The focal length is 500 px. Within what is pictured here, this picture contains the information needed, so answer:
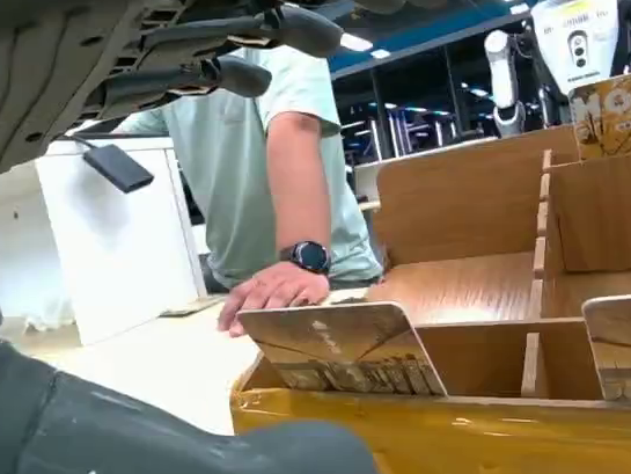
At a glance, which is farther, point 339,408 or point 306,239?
point 306,239

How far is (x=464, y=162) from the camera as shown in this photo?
0.866ft

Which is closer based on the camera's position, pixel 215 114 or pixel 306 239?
pixel 306 239

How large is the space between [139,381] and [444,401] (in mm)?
347

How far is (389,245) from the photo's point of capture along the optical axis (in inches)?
11.34

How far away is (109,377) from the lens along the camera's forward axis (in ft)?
1.49

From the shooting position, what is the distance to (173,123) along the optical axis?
969 millimetres

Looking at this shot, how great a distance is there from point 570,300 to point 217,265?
0.86 metres

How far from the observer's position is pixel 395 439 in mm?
144

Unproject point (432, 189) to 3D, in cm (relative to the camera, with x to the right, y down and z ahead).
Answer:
(6.5, -2.6, 27.3)

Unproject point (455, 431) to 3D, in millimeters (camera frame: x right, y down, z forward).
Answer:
(39, 54, 135)

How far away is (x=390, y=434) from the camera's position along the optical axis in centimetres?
14.5

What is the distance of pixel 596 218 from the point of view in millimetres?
220

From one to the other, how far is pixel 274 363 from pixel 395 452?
46 millimetres

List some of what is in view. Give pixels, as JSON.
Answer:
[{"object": "card", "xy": [342, 345]}]

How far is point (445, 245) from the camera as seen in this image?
27.7cm

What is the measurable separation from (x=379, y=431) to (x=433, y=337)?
0.125 ft
